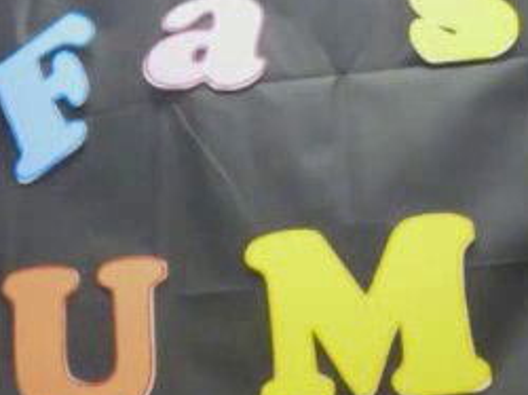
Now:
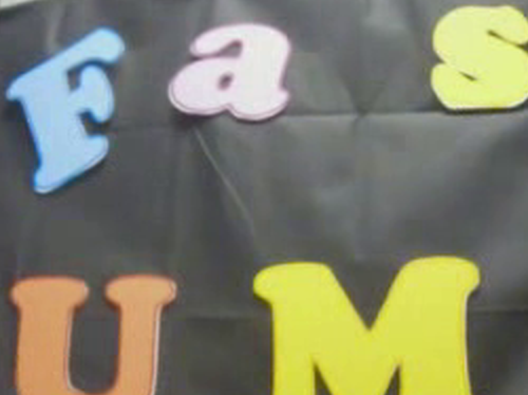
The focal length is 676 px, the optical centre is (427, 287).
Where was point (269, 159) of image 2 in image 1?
[251, 129]
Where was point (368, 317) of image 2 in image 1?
[364, 282]
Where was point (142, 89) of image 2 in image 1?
[116, 70]
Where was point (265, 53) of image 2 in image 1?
[238, 22]
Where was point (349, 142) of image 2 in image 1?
[331, 105]
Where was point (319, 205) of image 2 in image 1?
[306, 172]
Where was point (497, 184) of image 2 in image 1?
[486, 137]
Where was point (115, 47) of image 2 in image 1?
[85, 30]
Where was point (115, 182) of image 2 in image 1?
[97, 165]
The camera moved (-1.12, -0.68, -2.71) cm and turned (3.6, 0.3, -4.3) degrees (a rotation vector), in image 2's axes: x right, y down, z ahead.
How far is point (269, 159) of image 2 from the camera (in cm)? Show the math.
In image 1: (251, 129)
Lens distortion: too large to triangulate
Depth ≈ 117.9 cm
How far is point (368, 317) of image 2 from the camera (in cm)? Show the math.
In image 1: (364, 282)
Lens distortion: small
With the camera's turn undone = (364, 282) rotated by (-3.6, -0.3, 4.3) degrees = (359, 320)
Disparity in x = 359 - 368 = -9 px, too small to triangulate
Depth ≈ 110.5 cm
